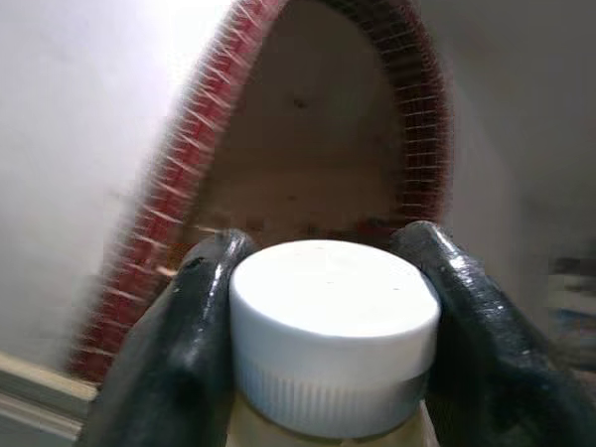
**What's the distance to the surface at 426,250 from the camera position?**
I'd estimate 8.0 centimeters.

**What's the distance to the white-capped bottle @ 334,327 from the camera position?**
I'd estimate 5.9 centimeters.

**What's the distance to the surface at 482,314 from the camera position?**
I'd estimate 6.2 centimeters.

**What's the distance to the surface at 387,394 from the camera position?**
I'd estimate 6.2 centimeters.

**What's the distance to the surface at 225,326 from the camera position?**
I'd estimate 6.7 centimeters.

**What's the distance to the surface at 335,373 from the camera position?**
I'd estimate 5.9 centimeters.

